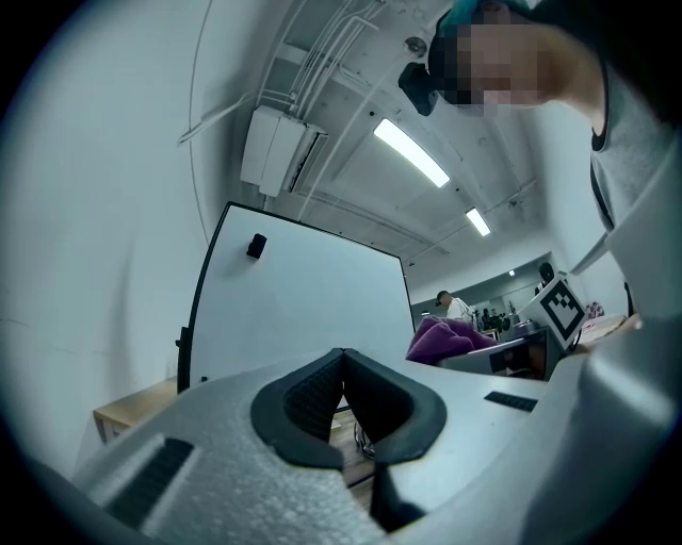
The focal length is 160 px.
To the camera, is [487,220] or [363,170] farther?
[487,220]

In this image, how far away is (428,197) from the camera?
8.952 ft

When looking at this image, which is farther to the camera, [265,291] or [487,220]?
[487,220]

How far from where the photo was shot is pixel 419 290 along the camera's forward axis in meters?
5.31

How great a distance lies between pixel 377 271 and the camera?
1.01 metres

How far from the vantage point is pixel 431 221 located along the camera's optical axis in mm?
3386

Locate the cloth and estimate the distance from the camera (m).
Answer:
[448, 340], 0.138 m

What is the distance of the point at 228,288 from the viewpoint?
1.706 ft

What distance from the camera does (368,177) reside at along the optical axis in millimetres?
2381

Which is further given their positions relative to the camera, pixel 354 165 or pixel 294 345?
pixel 354 165

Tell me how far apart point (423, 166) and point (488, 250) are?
3.85 m

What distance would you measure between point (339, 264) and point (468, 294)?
523.2cm

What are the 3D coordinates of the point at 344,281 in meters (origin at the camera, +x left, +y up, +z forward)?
(-0.019, -0.066, 0.835)

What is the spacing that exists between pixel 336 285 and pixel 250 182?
1790mm

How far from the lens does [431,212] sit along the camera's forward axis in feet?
10.20

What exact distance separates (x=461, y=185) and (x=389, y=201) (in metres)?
1.37

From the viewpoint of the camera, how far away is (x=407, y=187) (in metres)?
2.56

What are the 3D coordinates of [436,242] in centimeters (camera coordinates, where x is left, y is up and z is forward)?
(-268.1, 75.5, 411.0)
